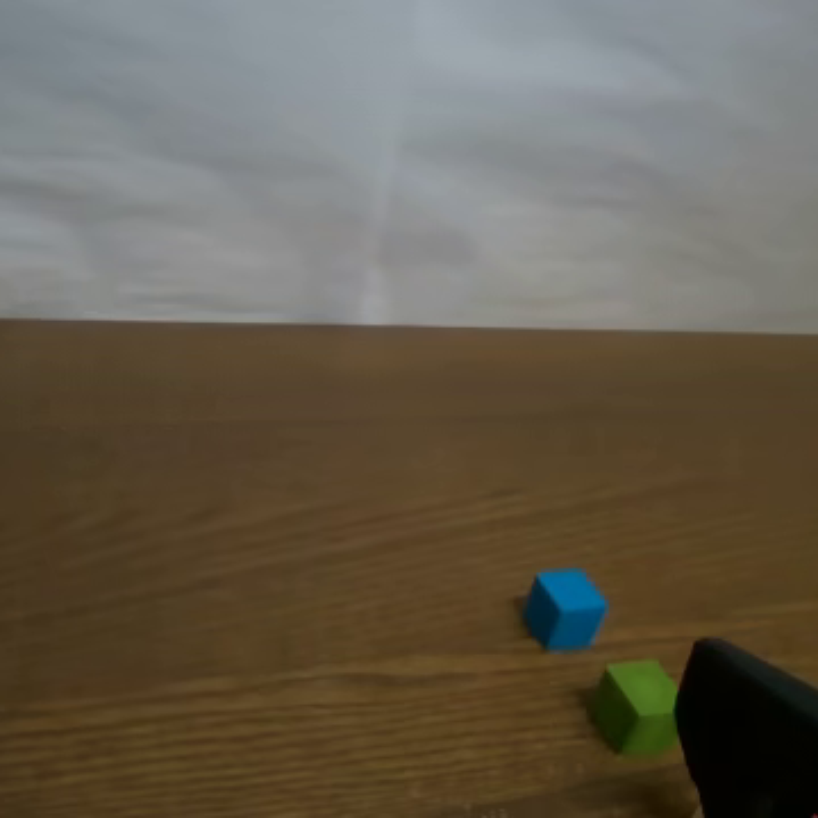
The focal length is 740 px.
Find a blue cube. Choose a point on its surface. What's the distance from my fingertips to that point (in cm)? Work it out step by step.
Where the fingertips would meet: at (317, 683), depth ~ 9.6 cm
Blue cube: at (564, 607), depth ~ 34.9 cm
Forward = object depth - fingertip depth = 34.9 - 9.6 = 25.3 cm
Right of the fingertips ~ 11.8 cm
Down from the fingertips ~ 5.8 cm
Straight-line distance = sqrt(forward**2 + right**2 + down**2) = sqrt(25.3**2 + 11.8**2 + 5.8**2) = 28.5 cm
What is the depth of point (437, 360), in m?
0.645
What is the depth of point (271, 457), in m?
0.476
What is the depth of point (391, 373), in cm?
60.9
